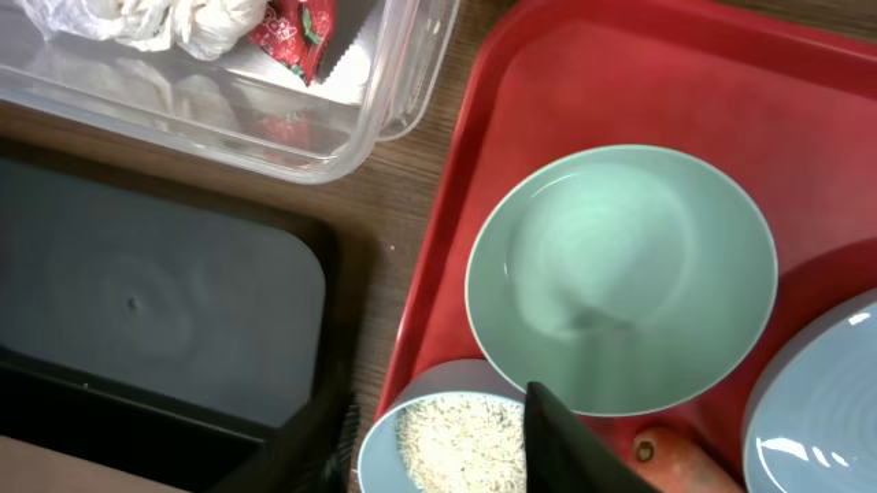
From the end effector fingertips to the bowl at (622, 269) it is 15.9 cm.
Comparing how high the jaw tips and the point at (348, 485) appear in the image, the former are higher.
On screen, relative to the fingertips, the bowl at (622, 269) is higher.
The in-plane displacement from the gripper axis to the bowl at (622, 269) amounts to 9.3 cm right and 3.5 cm down.
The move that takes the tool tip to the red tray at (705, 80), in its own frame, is 11.6 cm right, 5.4 cm up and 13.3 cm forward.
